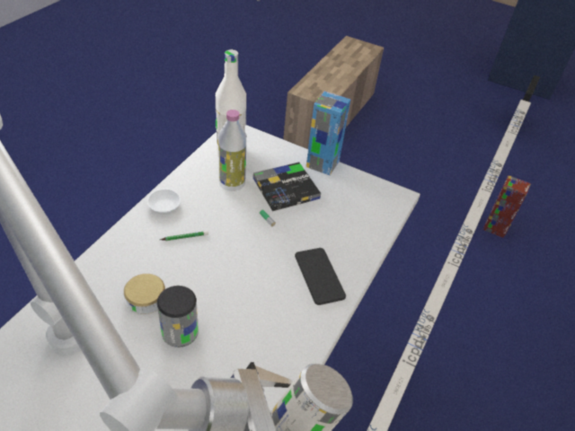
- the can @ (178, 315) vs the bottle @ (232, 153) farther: The bottle.
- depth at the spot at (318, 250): 1.3 metres.
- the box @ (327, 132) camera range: 1.4 metres.
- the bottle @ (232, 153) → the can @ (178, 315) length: 0.5 metres.
